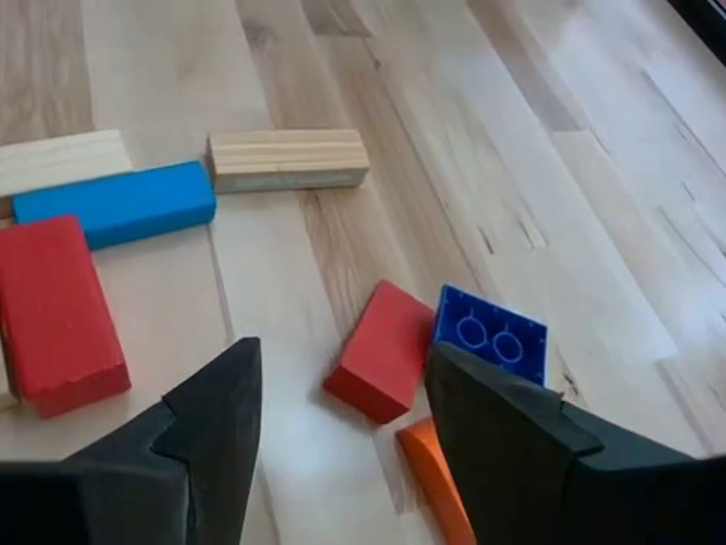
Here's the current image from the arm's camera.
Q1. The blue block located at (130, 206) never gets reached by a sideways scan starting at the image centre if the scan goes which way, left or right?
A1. right

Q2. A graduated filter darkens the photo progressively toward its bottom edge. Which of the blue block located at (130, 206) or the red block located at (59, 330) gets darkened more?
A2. the red block

